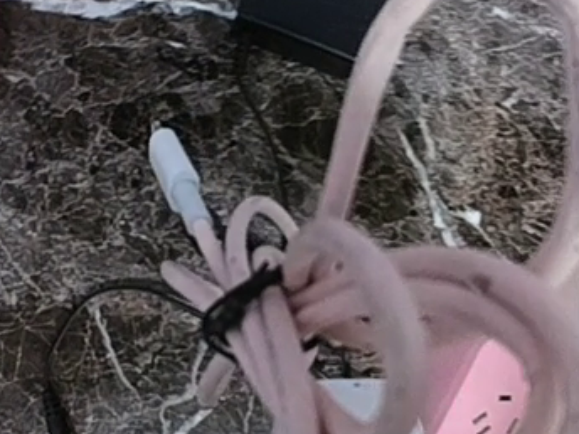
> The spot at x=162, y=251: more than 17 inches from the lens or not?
No
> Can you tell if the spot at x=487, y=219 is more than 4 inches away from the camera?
Yes
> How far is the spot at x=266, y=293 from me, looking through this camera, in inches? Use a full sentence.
The spot at x=266, y=293 is at a depth of 3.9 inches.
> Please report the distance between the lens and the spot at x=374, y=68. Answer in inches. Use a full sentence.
The distance between the lens and the spot at x=374, y=68 is 4.3 inches.
